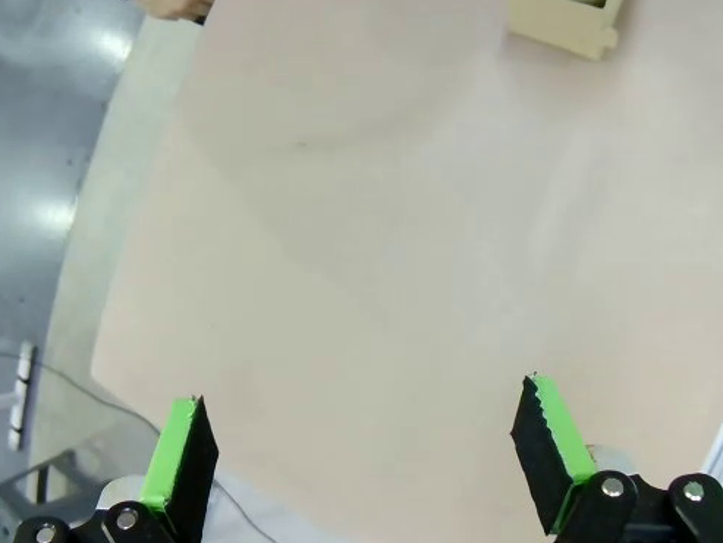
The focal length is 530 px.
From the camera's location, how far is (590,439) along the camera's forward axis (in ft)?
1.279

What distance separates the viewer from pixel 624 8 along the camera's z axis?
384 mm

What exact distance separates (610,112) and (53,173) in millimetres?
2005

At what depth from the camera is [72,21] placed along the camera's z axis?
181.6 centimetres

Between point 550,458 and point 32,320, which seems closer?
point 550,458

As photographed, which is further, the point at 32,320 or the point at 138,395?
the point at 32,320

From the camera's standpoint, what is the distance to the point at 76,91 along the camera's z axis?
1776 mm

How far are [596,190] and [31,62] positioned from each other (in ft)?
7.791

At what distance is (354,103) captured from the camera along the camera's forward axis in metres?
0.462

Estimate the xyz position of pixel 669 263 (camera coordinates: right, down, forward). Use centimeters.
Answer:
(24.4, -0.6, 37.4)

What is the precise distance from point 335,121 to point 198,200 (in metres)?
0.161

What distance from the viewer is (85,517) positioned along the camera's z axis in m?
1.543

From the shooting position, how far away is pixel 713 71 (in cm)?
35.9

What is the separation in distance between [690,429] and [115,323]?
577 mm

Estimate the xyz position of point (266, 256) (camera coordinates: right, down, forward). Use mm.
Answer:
(-88, -14, 487)

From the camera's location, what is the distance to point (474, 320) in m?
0.424

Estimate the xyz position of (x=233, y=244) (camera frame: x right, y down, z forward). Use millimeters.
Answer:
(-122, -26, 499)

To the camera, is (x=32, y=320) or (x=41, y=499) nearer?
(x=41, y=499)

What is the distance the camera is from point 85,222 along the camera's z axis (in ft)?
5.696

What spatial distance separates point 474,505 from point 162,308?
36.0 centimetres

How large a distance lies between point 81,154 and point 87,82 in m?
0.290

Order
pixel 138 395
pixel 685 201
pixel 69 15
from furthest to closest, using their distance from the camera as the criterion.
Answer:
1. pixel 69 15
2. pixel 138 395
3. pixel 685 201

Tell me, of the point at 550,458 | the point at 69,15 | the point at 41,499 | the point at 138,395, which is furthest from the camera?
the point at 69,15
